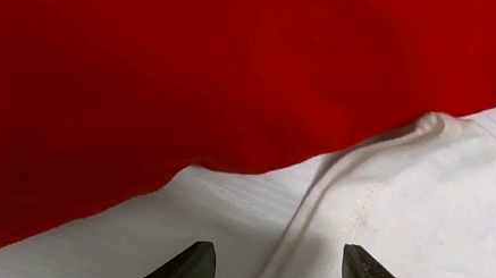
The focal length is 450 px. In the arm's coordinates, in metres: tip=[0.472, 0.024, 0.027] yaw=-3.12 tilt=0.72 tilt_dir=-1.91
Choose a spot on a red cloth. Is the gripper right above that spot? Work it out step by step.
Red cloth: at (112, 58)
Going straight down, the gripper lands at: (266, 241)
Offset right in the picture ≈ -0.044 m
Offset up in the picture ≈ 0.059 m
Picture right, in the arm's axes = (cos(yaw), sin(yaw)) = (cos(-3.12), sin(-3.12)) = (-1.000, -0.022)
Picture up, in the arm's axes = (-sin(yaw), cos(yaw)) = (0.022, -1.000)
Move = offset right * picture right + offset up * picture up = -0.044 * (-1.000, -0.022) + 0.059 * (0.022, -1.000) = (0.045, -0.058) m
New position = tip + move = (0.472, 0.024) + (0.045, -0.058) = (0.517, -0.034) m
Length of the move = sqrt(0.045^2 + (-0.058)^2) = 0.073 m
Lined up (within 0.02 m)? 0.073 >= 0.02, so no
